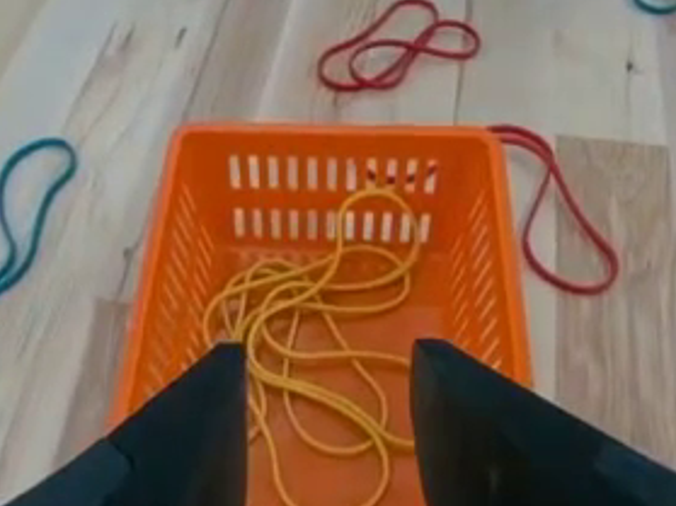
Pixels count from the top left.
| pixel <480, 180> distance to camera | 274 mm |
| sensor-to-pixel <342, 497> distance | 254 mm |
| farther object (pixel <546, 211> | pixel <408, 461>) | pixel <546, 211> |
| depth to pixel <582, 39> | 387 mm |
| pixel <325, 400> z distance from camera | 269 mm |
